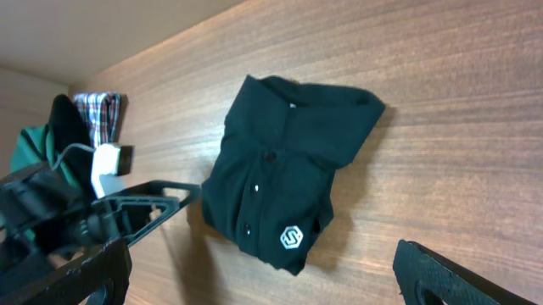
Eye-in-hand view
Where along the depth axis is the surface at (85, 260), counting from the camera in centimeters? 7.3 centimeters
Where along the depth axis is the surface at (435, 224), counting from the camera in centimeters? 25.3 centimeters
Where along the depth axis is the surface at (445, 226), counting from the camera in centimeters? 24.8 centimeters
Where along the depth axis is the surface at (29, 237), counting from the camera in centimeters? 32.4 centimeters
